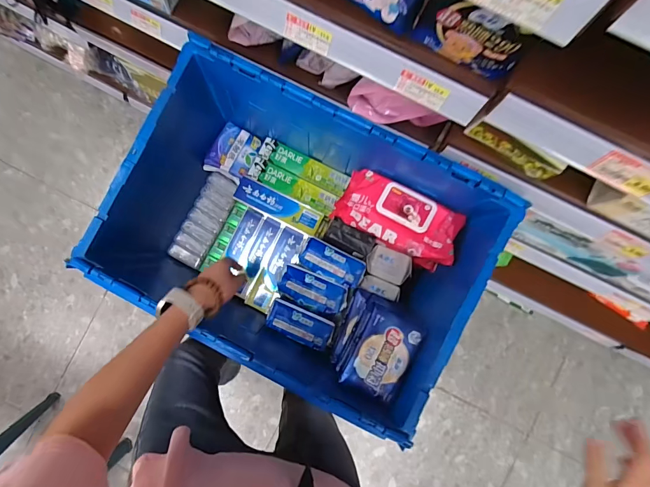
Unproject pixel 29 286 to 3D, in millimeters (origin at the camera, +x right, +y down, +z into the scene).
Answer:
(-1130, 165, 1288)

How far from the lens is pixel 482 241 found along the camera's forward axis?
2.302ft

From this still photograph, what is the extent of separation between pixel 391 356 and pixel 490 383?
38.42 inches

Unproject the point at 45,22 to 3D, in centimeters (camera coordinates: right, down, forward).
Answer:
(-73.7, -58.4, 89.3)

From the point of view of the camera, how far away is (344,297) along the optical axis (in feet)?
2.331

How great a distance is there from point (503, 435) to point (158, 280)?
52.19 inches

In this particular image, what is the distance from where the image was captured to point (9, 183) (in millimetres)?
1229

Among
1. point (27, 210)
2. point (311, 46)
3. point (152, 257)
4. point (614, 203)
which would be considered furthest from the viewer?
point (27, 210)

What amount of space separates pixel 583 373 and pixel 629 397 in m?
0.167

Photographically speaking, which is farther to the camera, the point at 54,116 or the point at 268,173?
the point at 54,116

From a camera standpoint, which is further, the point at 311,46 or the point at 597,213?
the point at 597,213

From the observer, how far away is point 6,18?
3.494 feet

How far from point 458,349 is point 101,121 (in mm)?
1585

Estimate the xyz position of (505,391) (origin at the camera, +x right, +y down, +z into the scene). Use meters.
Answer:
(0.640, 0.534, 1.407)

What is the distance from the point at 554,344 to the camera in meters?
1.421

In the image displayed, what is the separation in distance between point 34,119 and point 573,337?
2.165 metres

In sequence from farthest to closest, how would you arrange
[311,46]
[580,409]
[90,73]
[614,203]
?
[580,409]
[90,73]
[614,203]
[311,46]

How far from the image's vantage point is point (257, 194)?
29.99 inches

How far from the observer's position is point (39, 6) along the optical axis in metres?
0.860

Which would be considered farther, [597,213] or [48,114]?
[48,114]

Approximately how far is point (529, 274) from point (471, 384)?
444 mm

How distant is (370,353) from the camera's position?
61.3 centimetres

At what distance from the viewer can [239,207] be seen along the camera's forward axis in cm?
83.5
